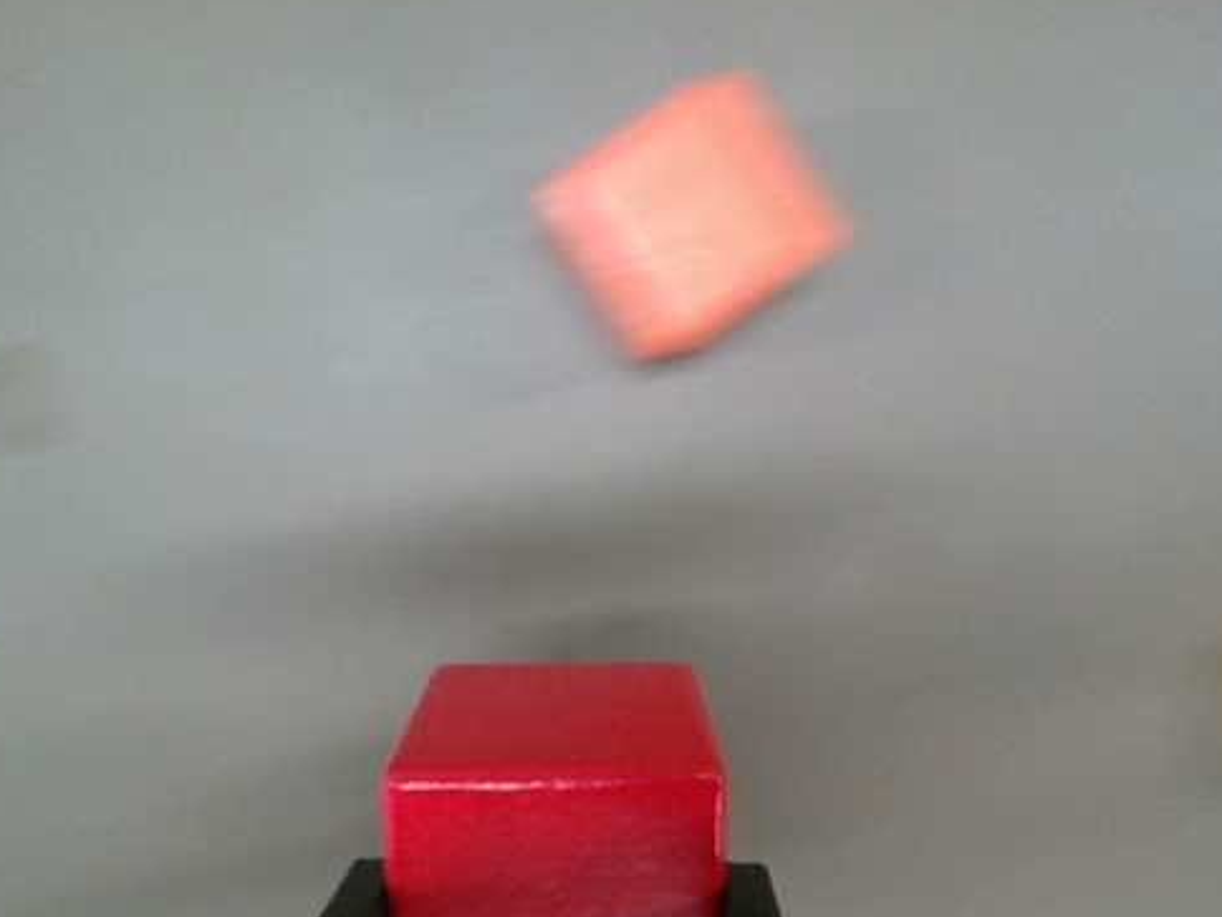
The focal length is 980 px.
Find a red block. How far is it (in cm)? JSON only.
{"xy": [556, 791], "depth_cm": 14.3}
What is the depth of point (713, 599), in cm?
30.6
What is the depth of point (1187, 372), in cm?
30.9
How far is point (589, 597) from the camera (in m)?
0.302
